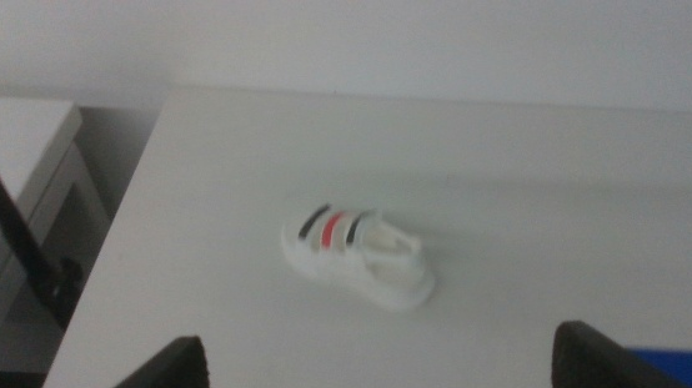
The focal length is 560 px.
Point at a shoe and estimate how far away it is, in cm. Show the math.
Position in the image: (357, 255)
Edge pixels: (299, 227), (435, 282)
Span in the image = √((435 - 299)² + (282 - 227)²) = 147 px
Physical span ≈ 11.3 cm
Depth = focal length · physical span / span in the image = 560 · 11.3 / 147 = 43.0 cm
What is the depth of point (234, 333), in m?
0.411
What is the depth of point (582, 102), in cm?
60.8
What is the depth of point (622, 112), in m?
0.602
